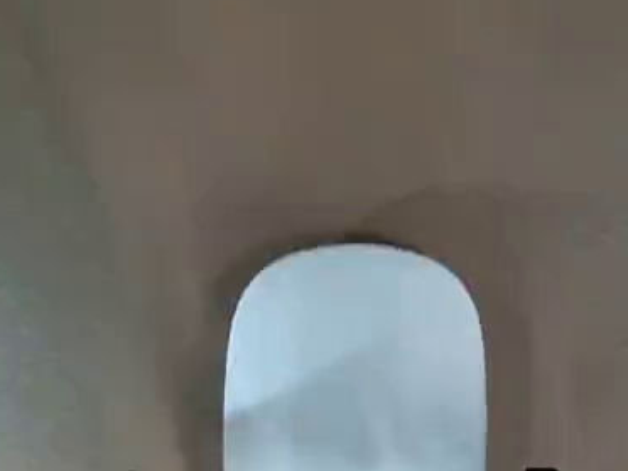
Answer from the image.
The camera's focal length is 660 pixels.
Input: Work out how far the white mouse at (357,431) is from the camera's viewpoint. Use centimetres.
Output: That's 13.9 cm.
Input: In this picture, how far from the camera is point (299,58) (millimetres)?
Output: Somewhere near 147 mm.
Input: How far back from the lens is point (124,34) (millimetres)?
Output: That's 149 mm.
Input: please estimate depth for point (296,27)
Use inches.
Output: I'd say 5.8 in.
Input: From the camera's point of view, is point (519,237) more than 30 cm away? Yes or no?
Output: No.
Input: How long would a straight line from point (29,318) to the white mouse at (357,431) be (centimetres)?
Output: I'd say 8.3 cm.
